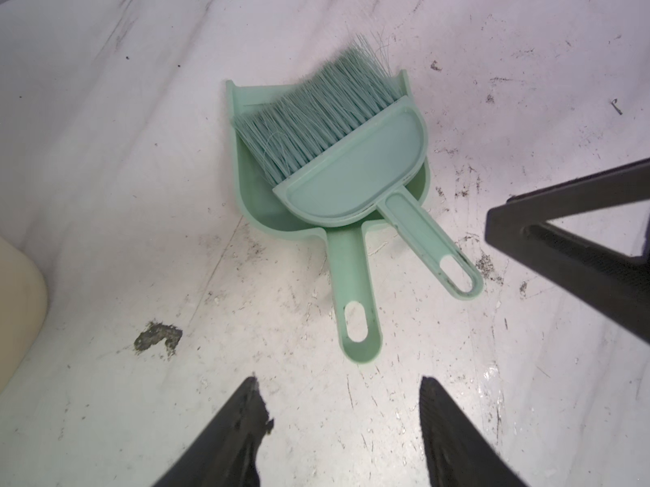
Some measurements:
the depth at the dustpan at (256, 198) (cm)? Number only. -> 19.6
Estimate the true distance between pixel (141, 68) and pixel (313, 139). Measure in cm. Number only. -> 15.1
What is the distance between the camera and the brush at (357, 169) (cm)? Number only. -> 19.3
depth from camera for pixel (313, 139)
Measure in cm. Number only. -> 20.2
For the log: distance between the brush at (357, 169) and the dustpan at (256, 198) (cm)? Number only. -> 7.3
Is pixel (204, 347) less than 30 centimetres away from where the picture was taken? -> Yep
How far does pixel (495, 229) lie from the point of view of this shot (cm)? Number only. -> 11.5
